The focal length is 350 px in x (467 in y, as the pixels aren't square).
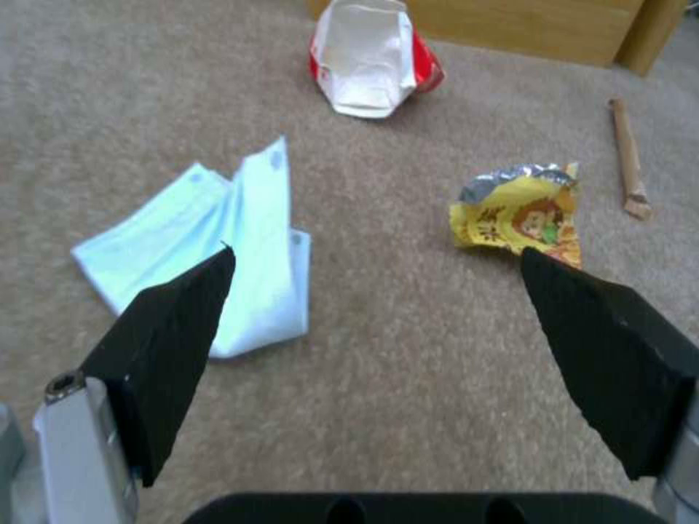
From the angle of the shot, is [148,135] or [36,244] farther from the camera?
[148,135]

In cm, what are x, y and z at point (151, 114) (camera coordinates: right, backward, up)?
(-18.6, -32.8, 10.3)

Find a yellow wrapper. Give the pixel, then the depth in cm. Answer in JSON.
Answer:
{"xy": [520, 214], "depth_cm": 26.7}

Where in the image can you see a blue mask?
(255, 219)

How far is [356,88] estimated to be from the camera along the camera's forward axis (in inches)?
14.22

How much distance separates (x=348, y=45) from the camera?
13.66 inches

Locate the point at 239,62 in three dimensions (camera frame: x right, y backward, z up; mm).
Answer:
(-132, -419, 177)

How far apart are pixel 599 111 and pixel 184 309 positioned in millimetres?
665

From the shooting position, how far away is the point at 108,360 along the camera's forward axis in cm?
7.4

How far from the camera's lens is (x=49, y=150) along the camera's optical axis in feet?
0.901

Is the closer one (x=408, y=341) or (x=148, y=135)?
(x=408, y=341)

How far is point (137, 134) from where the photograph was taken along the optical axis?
1.014 ft

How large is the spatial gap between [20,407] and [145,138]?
19.0 cm

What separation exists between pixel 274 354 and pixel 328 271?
6.5 cm

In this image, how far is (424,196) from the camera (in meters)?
0.334

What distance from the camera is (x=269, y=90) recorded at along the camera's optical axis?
1.292ft

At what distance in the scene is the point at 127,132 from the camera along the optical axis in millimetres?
307

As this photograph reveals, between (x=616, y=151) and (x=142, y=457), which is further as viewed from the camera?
(x=616, y=151)

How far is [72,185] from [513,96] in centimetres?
53.4
